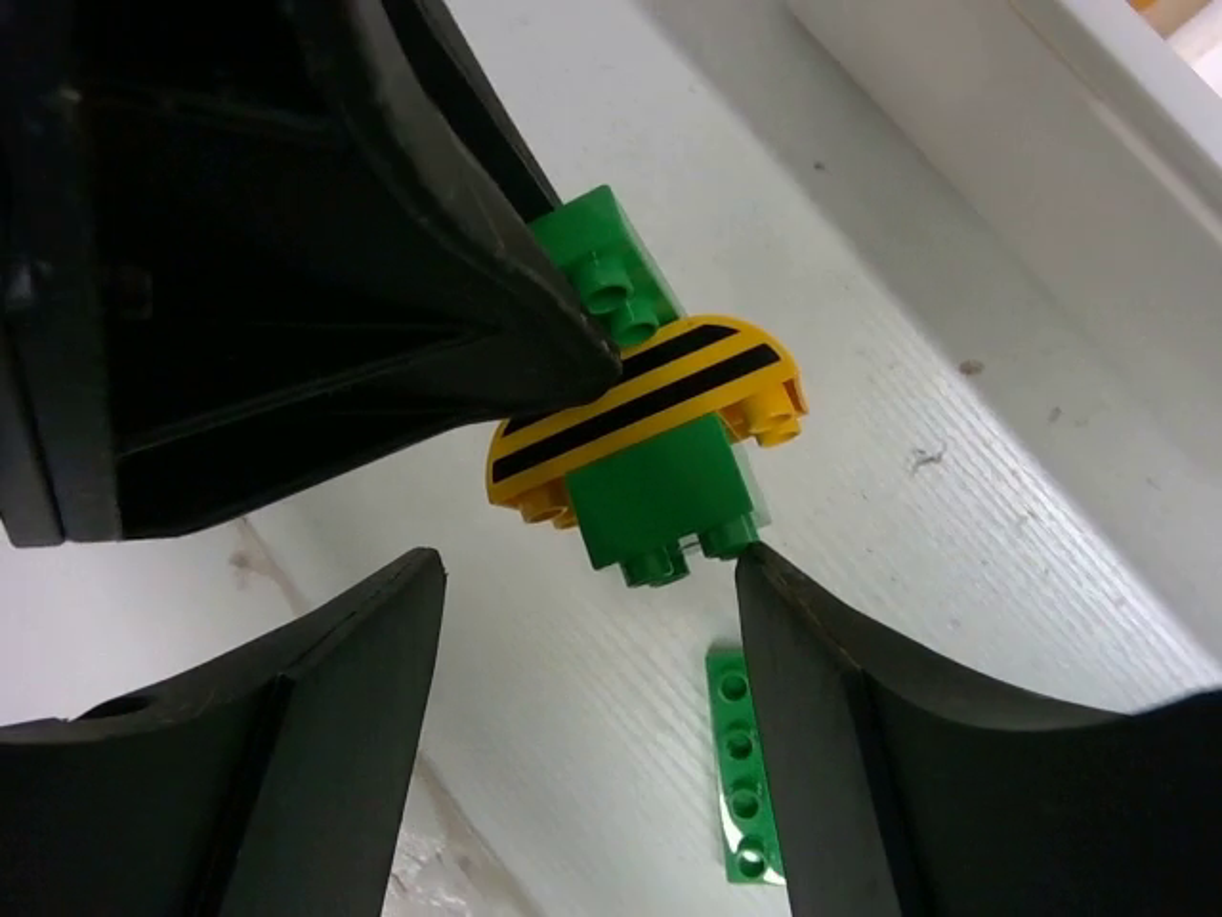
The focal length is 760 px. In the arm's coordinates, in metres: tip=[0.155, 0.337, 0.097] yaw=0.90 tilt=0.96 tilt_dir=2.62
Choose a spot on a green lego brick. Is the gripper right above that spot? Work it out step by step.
Green lego brick: pixel (587, 237)
Spot straight below the gripper: (588, 561)
Offset right in the picture ≈ 0.011 m
Offset up in the picture ≈ 0.051 m
Picture right, in the arm's axes = (cos(yaw), sin(yaw)) = (cos(0.90), sin(0.90)) = (0.622, 0.783)
Picture up, in the arm's axes = (-sin(yaw), cos(yaw)) = (-0.783, 0.622)
Move = offset right × picture right + offset up × picture up = 0.011 × (0.622, 0.783) + 0.051 × (-0.783, 0.622) = (-0.033, 0.040) m
Target = tip + move = (0.155, 0.337) + (-0.033, 0.040) = (0.122, 0.377) m
Distance to move = √((-0.033)² + 0.040²) = 0.052 m
Lined up (within 0.02 m)? 0.052 ≥ 0.02, so no
